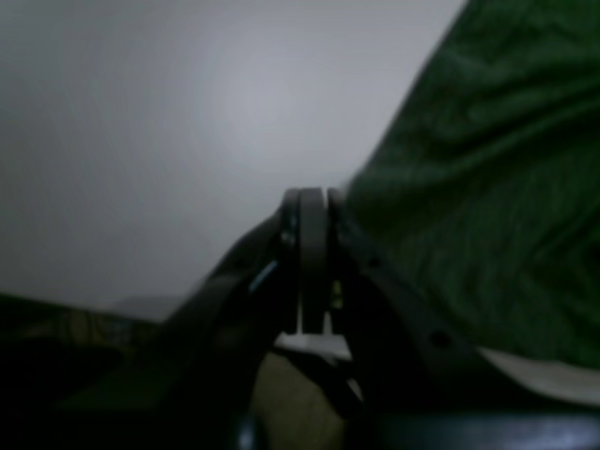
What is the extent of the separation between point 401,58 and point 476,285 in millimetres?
116

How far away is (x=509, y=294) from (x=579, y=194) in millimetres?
57

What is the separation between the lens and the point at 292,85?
171 mm

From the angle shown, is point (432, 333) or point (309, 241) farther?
point (309, 241)

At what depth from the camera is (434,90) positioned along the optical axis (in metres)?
0.164

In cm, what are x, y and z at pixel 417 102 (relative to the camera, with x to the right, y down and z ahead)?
(5.8, -6.0, 16.4)

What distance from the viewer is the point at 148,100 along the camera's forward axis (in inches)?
7.13

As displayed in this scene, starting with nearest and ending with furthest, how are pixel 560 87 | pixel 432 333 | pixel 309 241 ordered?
pixel 432 333 < pixel 309 241 < pixel 560 87

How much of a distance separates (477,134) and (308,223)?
110mm

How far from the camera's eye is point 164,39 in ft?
0.594

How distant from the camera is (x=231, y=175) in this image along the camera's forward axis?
0.571 feet

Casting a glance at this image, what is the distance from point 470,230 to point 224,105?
0.136 meters

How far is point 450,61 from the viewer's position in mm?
164

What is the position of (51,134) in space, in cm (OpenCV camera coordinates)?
(-13.4, -4.9, 18.7)

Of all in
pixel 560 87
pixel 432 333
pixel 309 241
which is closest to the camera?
pixel 432 333

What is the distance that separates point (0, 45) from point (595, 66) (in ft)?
1.025

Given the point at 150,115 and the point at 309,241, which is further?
the point at 150,115

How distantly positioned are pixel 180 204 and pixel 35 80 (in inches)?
4.29

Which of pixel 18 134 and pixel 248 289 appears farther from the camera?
pixel 18 134

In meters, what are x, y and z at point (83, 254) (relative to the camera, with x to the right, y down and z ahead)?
(-0.114, 0.016, 0.182)

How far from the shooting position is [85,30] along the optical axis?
0.615ft

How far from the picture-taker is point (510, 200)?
6.26 inches

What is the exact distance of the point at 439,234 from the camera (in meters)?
0.160
